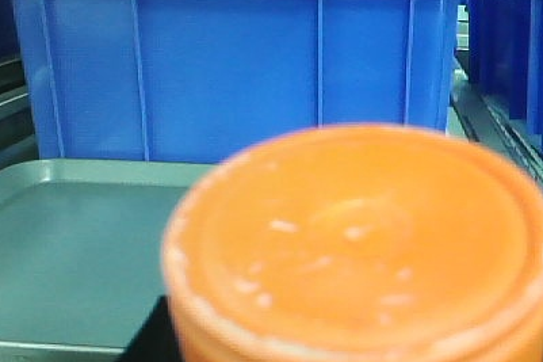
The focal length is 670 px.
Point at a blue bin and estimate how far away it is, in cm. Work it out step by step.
Pixel: (171, 58)
Endpoints: (23, 58), (452, 58)
Size in the image = 452 - 23 = 429 px
Physical size ≈ 32.4 cm
Distance = focal length · physical size / size in the image = 670 · 32.4 / 429 = 50.6 cm
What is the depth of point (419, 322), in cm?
6.7
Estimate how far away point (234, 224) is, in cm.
7.9
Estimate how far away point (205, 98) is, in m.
0.52
